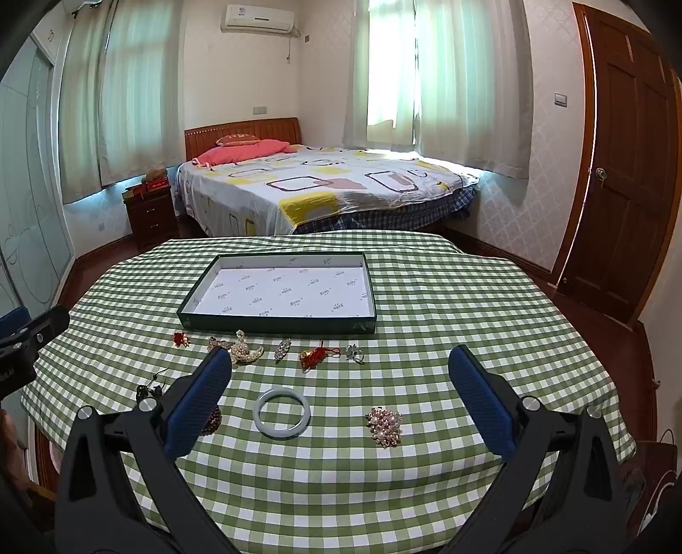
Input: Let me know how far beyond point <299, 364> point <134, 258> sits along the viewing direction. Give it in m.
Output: 0.294 m
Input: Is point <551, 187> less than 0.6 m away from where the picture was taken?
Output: no
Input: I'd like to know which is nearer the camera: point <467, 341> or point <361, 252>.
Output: point <467, 341>
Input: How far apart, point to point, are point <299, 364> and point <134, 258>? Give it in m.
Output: 0.689 m
